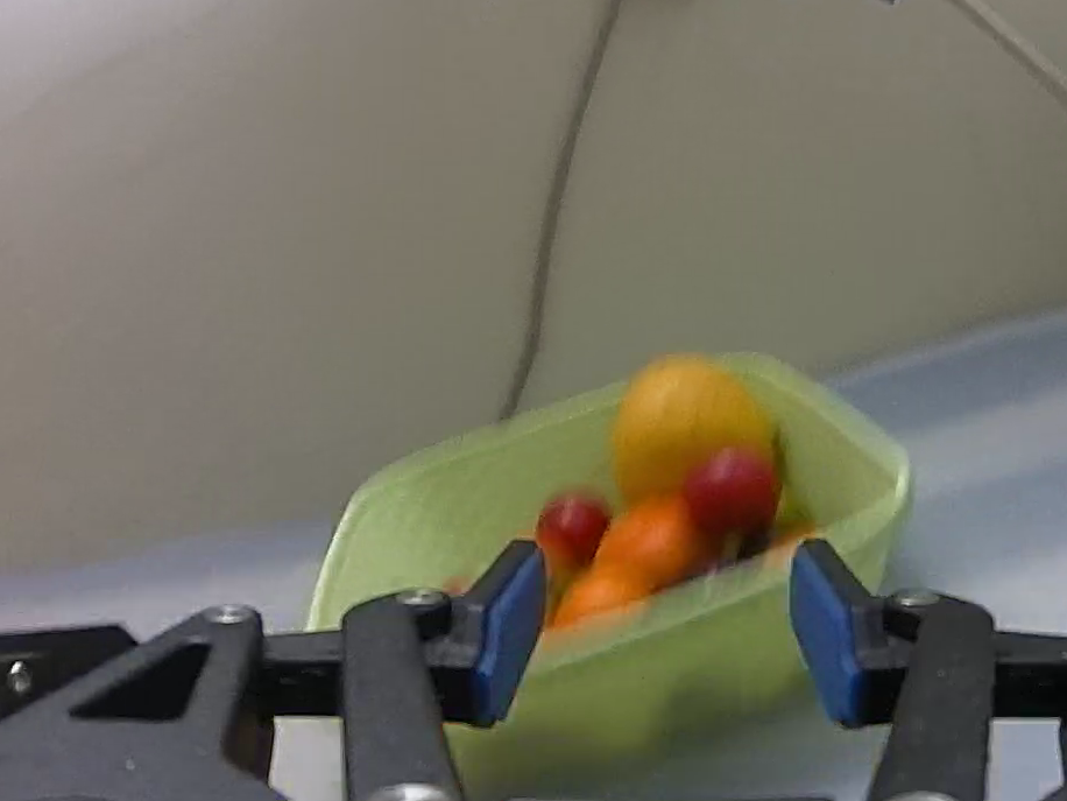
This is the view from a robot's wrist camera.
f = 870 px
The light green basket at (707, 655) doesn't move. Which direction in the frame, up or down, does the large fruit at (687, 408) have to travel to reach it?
down

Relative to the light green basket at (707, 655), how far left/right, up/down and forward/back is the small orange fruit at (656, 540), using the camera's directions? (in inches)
0.5 inches left, then 0.6 inches up, then 2.4 inches forward

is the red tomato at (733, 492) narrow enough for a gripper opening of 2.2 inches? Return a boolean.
true

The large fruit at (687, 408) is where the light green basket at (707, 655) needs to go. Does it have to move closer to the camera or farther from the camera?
farther

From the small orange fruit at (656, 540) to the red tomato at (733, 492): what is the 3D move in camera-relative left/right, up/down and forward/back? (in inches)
0.9 inches right, then 0.6 inches up, then 0.2 inches back

